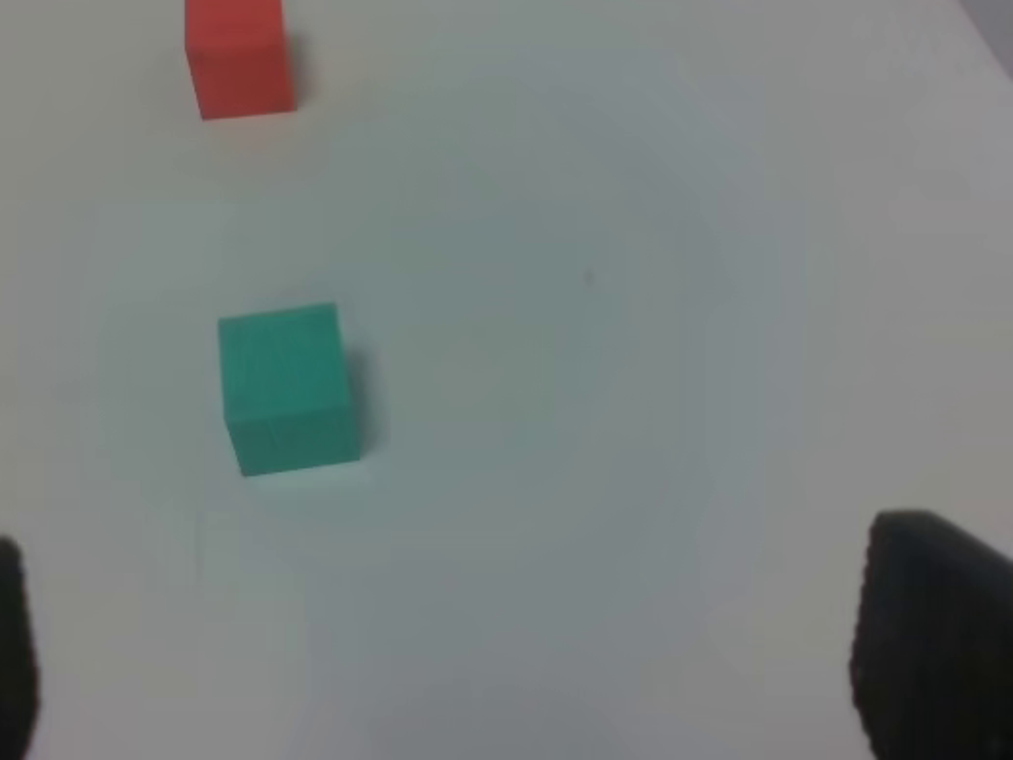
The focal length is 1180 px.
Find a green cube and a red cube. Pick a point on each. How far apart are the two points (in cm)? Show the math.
Green cube: pixel (286, 389), depth ≈ 38.0 cm
Red cube: pixel (238, 45), depth ≈ 47.8 cm
Offset in the image plane ≈ 13.4 cm
Depth offset = 47.8 − 38.0 = 9.8 cm
Distance = √(offset in the image plane² + depth offset²) = √(13.4² + 9.8²) = 16.6 cm
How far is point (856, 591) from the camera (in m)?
0.380
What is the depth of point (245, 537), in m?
0.392
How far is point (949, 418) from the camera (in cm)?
42.1
